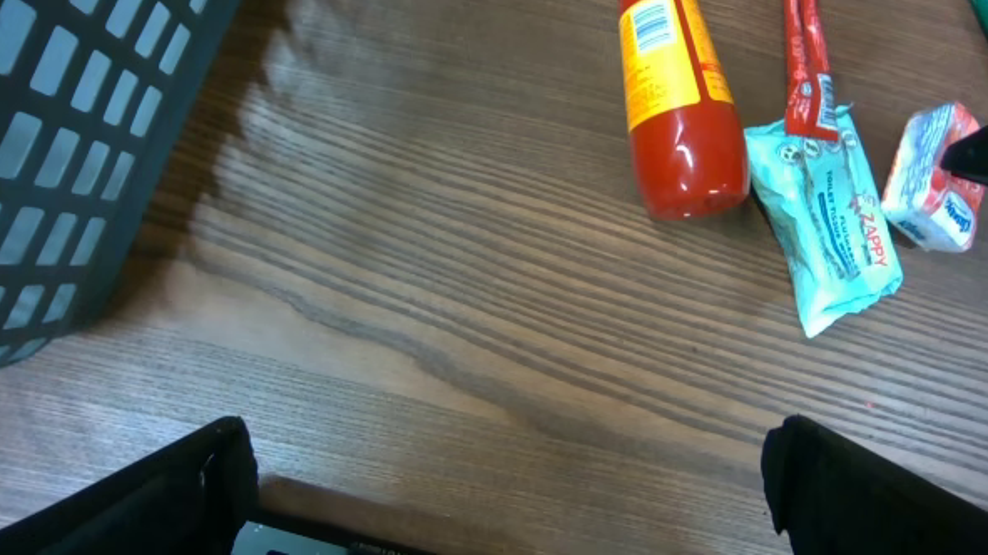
how much left or right till im lined up with the red sauce bottle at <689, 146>
Answer: Something like 3.6 inches to the right.
how much left or right till im lined up with the teal pouch at <811, 176>
Answer: Something like 6.7 inches to the right.
how much left or right till im lined up with the packet at <930, 204>
Answer: Something like 9.0 inches to the right.
Estimate how much forward motion is left before the fingertips come level with the red sauce bottle.
Answer: 8.2 inches from the fingertips.
Distance the end effector must still advance to draw even with the teal pouch at <811, 176>?
Answer: 9.1 inches in the pointing direction.
Does the TCP fall short of the packet at <930, 204> after 6.4 inches along its heading? Reply YES or NO.
Answer: YES
